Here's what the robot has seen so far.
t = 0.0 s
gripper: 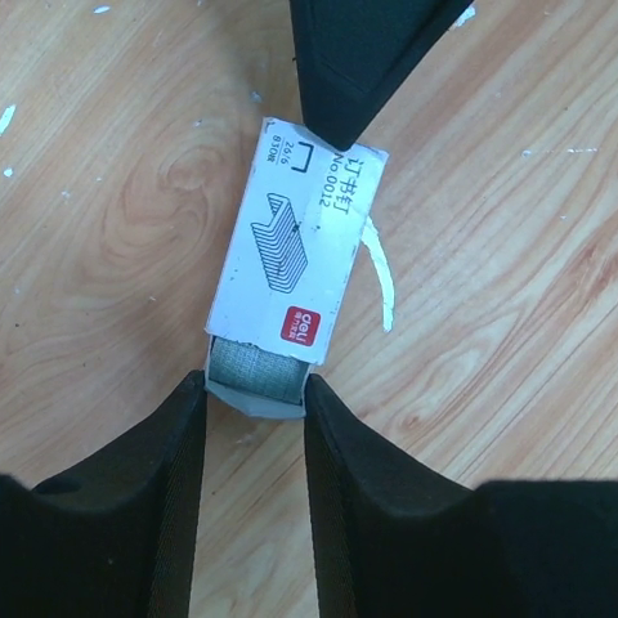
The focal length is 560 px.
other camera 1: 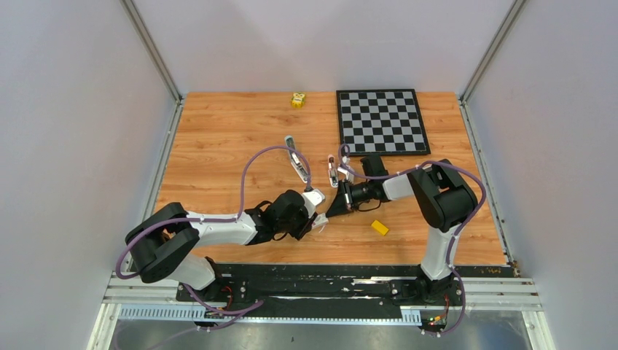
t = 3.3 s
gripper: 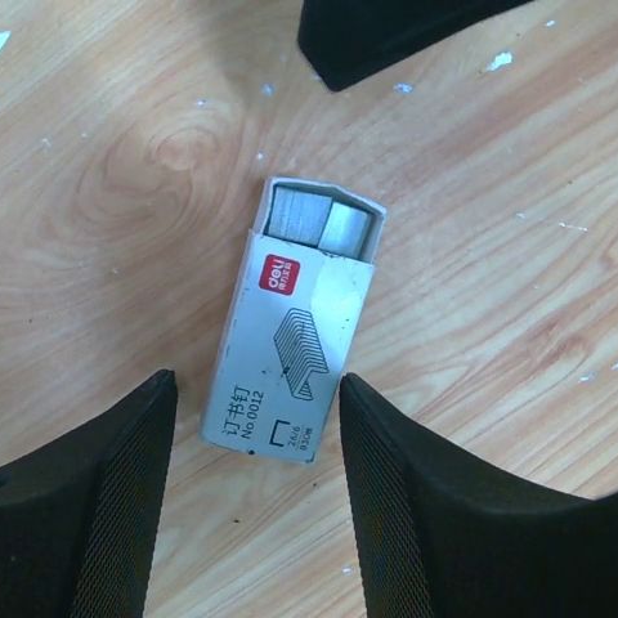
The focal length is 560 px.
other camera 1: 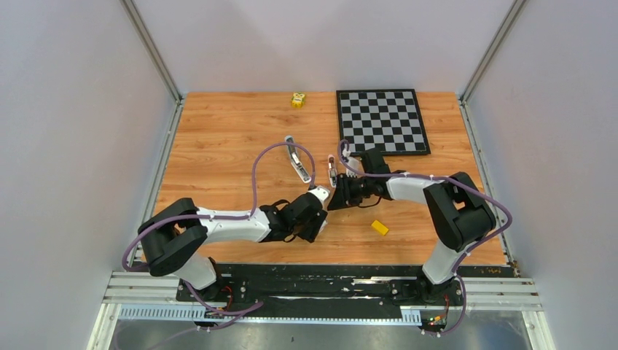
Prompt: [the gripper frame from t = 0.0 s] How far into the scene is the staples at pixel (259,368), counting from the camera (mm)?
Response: 140 mm

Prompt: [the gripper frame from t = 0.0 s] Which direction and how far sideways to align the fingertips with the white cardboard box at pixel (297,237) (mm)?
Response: right by 10 mm

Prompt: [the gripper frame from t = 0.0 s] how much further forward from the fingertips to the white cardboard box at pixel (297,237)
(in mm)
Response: 19 mm

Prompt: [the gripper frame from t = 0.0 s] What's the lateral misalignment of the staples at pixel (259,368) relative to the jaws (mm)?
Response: right by 1 mm

